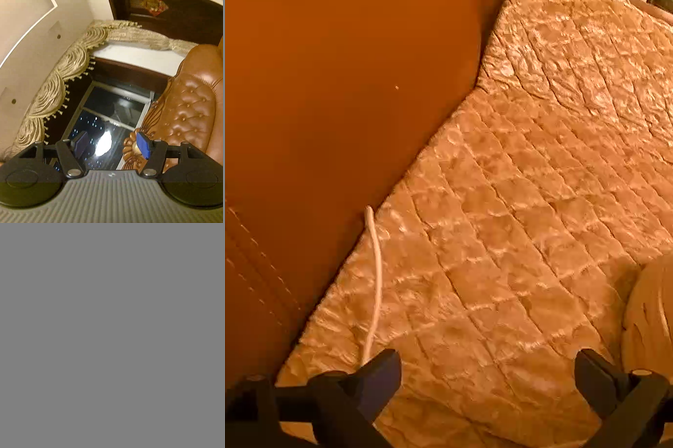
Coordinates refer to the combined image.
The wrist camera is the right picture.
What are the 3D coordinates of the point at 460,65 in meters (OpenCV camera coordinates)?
(0.011, -0.217, 0.464)

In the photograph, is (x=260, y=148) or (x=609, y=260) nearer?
(x=260, y=148)

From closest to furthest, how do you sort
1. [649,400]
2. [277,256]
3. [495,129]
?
[649,400] → [277,256] → [495,129]

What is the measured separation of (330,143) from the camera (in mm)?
258

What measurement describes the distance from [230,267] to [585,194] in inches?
13.22

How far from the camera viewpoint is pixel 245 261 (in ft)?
0.651

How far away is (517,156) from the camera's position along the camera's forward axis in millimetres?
403

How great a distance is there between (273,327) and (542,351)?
0.191 m

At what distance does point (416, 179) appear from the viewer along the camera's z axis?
352 mm

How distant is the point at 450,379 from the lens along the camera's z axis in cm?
22.4

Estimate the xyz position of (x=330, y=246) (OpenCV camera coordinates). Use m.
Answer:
(-0.093, 0.016, 0.272)

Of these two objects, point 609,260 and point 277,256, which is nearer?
point 277,256

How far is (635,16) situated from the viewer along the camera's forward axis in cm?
51.1

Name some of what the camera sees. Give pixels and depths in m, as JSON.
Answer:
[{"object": "quilted sofa cover", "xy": [559, 181], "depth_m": 0.379}]

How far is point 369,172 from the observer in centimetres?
31.0

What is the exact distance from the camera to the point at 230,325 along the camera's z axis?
0.189m

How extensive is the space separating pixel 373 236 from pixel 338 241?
0.029 metres

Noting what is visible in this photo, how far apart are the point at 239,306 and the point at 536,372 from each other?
0.203 m
